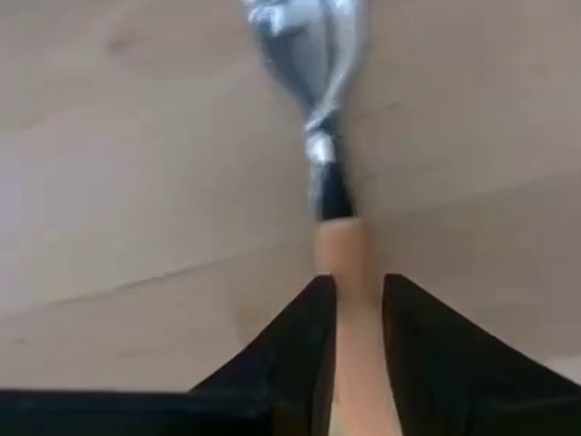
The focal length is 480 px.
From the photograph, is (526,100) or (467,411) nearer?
(467,411)

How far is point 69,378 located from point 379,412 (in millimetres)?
84

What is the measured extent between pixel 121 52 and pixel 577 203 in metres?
0.103

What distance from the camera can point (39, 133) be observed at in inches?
4.49

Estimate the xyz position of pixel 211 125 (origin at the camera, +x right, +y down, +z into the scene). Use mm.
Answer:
(-17, -20, 107)

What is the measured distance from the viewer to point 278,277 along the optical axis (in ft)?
0.376

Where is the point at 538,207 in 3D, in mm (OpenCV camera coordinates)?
(53, -2, 100)

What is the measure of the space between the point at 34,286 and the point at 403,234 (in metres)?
0.095

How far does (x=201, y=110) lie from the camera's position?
0.348 ft

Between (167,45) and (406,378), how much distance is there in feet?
0.270

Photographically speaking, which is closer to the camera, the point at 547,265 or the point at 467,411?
the point at 467,411

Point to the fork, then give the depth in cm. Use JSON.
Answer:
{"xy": [321, 48], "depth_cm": 9.8}

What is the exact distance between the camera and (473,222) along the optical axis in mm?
103

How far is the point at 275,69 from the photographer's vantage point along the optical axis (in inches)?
3.96

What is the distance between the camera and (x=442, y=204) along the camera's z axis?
0.338 ft

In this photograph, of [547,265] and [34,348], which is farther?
[34,348]

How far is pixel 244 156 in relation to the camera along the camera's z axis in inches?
4.23

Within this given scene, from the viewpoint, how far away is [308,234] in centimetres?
11.0
